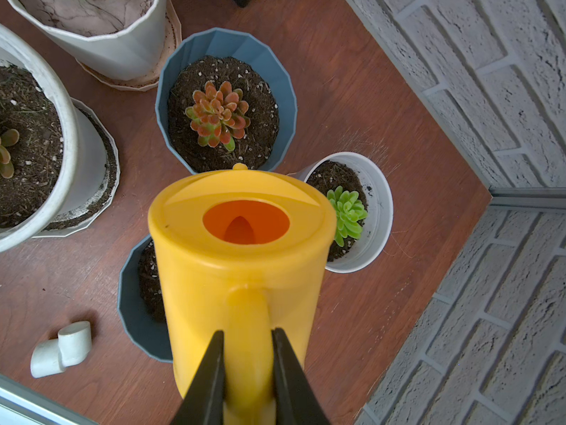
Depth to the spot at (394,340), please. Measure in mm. I'd say 507 millimeters.
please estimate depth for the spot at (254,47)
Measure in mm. Close to 238 millimeters.
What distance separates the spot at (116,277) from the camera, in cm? It's about 30.2 centimeters away.
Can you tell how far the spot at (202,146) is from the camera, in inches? 9.9 inches, roughly.
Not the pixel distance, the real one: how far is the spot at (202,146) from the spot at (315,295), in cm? Somewhere around 20.7 centimeters.
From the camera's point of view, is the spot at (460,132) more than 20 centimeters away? Yes.
